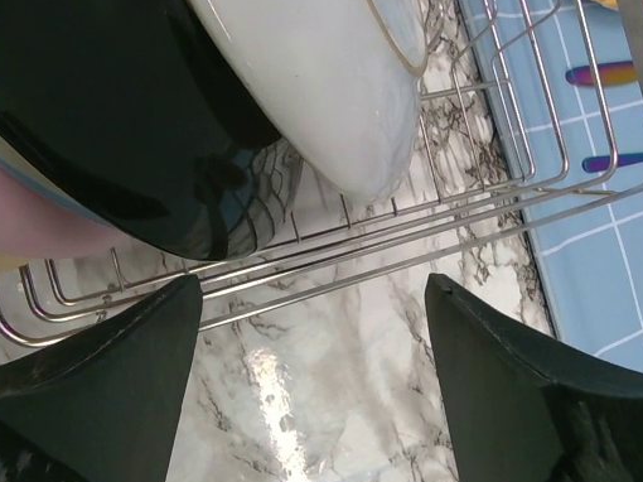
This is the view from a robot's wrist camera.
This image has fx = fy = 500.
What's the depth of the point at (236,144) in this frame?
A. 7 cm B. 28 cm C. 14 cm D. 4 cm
C. 14 cm
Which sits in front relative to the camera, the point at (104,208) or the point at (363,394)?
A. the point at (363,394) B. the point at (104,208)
B. the point at (104,208)
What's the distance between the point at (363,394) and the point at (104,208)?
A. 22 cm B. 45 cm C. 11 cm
A. 22 cm
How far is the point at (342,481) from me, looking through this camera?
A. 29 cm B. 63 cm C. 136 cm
A. 29 cm
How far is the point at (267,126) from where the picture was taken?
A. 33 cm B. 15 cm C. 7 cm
B. 15 cm
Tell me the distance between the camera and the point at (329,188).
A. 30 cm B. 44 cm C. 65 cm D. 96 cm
A. 30 cm
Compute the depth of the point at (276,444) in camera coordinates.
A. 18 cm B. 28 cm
B. 28 cm
